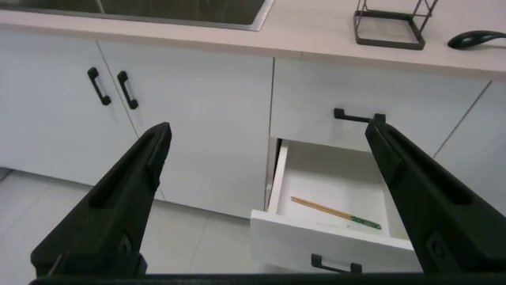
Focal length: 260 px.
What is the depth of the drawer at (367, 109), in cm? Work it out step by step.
Actual span: about 37.6 cm
Edges: (273, 99), (459, 119)
Span in pixels = sqrt((459 - 273)^2 + (119 - 99)^2) = 187 px
Depth = focal length * actual span / span in pixels = 260 * 37.6 / 187 = 52.3 cm
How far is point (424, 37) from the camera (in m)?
0.52
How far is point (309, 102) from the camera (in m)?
0.56
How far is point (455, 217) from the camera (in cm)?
7.4
